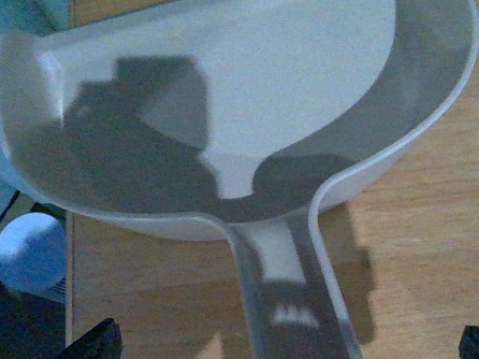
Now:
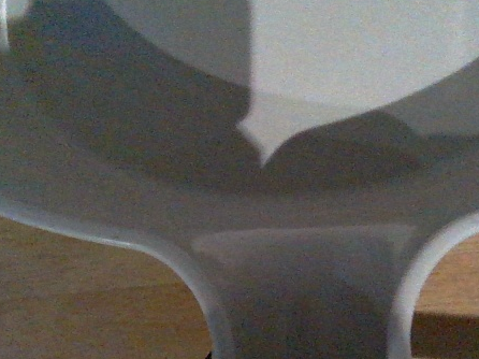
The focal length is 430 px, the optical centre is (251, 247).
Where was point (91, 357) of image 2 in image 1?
[154, 330]
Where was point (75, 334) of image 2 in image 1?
[143, 316]
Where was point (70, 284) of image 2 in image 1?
[140, 285]
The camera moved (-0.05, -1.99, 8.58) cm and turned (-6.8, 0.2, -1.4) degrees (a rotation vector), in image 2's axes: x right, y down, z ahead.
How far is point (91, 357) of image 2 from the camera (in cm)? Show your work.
Match in image 1: (154, 330)
Lens distortion: small
Without the rotation = (154, 330) rotated by (6.8, -0.2, 1.4) degrees = (153, 276)
Shift in y = 276 - 357 = -81 px
Pixels from centre = 276 - 247 = 29 px
Depth = (focal length · move down - pixels from centre · move ahead) / shift = (430 · (-1.99) - 29 · 8.58) / (-81) = (-855.7 - 248.82) / (-81) = -1104.52 / (-81) = 13.6 cm
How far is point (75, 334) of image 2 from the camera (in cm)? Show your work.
Match in image 1: (143, 316)
Lens distortion: small
Without the rotation = (143, 316) rotated by (6.8, -0.2, 1.4) degrees = (142, 262)
Shift in y = 262 - 334 = -72 px
Pixels from centre = 262 - 247 = 15 px
Depth = (focal length · move down - pixels from centre · move ahead) / shift = (430 · (-1.99) - 15 · 8.58) / (-72) = (-855.7 - 128.7) / (-72) = -984.4 / (-72) = 13.7 cm
